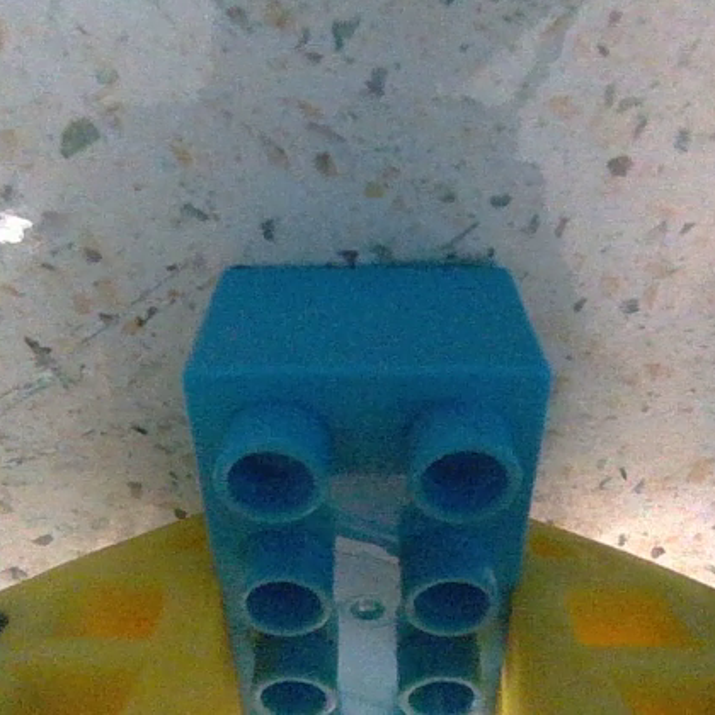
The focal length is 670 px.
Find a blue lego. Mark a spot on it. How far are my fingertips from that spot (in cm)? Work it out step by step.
Where the fingertips would meet: pixel (368, 548), depth ≈ 9.3 cm
Blue lego: pixel (368, 400), depth ≈ 5.9 cm
Ahead = object depth − fingertip depth = 5.9 − 9.3 = -3.4 cm
Right of the fingertips ≈ 0.0 cm
Down from the fingertips ≈ -2.6 cm
Distance = √(ahead² + right² + down²) = √((-3.4)² + 0.0² + (-2.6)²) = 4.3 cm
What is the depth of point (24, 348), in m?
0.08
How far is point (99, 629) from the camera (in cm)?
6.7
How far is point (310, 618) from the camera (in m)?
0.07
